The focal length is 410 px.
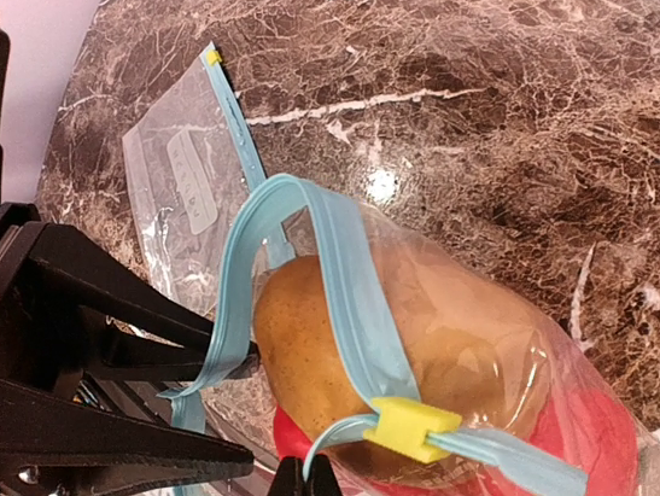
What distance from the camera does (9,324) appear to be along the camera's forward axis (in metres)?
0.092

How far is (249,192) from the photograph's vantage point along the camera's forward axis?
0.265 m

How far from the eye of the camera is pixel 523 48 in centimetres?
18.7

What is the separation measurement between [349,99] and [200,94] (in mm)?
136

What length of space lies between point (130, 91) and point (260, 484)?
373mm

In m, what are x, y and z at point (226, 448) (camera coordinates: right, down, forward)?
(-0.026, 0.052, 0.096)

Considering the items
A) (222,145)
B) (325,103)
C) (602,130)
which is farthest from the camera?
(222,145)

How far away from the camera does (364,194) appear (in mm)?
226

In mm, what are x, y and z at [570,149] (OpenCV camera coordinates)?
(116, -48, 174)

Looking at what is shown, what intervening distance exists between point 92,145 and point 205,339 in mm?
377

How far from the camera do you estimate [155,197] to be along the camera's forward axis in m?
0.311

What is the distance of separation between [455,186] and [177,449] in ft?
0.561

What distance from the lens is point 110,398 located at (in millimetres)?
331

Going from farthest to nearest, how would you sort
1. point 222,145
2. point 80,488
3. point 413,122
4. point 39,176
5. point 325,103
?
point 39,176
point 222,145
point 325,103
point 413,122
point 80,488

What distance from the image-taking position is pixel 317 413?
0.306 ft

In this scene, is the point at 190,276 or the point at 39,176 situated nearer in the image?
the point at 190,276

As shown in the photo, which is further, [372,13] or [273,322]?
[372,13]

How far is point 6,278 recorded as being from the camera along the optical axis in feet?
0.306

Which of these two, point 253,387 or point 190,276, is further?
point 190,276

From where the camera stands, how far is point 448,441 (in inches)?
2.83

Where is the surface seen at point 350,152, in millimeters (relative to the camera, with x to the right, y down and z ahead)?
(12, -54, 233)

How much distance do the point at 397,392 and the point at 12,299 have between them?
0.354 feet

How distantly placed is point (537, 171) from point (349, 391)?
151mm
